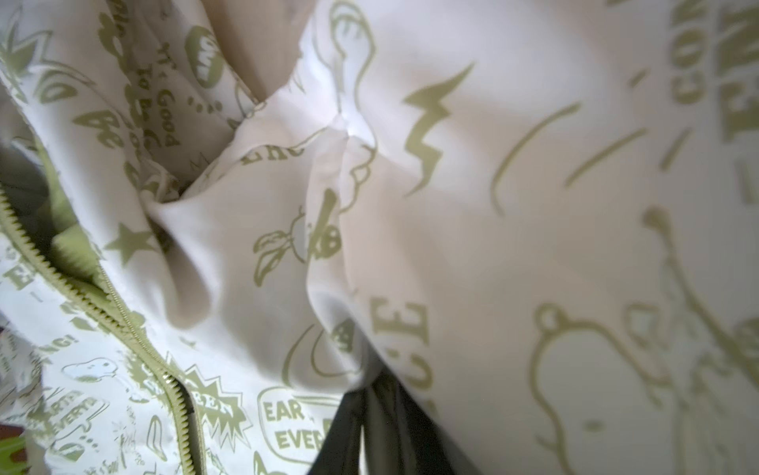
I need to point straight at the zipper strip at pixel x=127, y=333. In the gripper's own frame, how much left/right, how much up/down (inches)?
5.7 left and 1.1 down

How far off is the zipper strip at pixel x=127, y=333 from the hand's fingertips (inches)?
6.2

